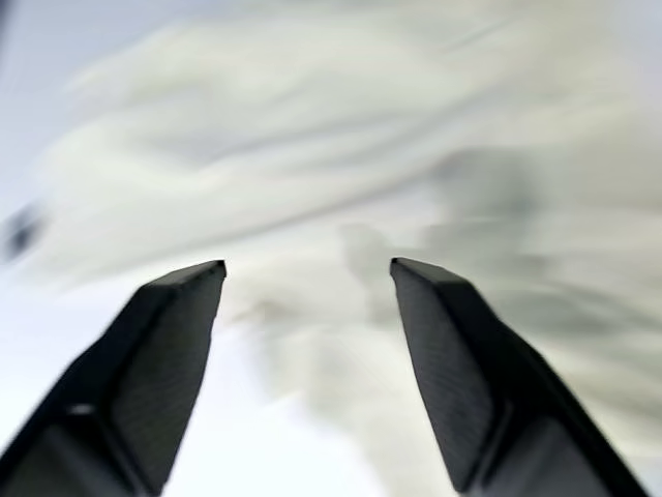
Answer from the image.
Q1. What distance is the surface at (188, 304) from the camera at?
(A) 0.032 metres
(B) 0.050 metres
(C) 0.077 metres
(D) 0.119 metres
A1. C

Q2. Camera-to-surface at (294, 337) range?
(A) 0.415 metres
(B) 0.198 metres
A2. B

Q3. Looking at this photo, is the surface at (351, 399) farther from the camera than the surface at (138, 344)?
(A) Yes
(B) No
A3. A

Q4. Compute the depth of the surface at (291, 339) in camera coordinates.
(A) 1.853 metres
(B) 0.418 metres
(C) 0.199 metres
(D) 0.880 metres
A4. C

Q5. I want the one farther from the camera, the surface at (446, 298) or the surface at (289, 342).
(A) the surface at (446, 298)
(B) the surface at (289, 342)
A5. B

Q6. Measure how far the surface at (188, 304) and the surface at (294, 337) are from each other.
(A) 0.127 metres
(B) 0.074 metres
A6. A

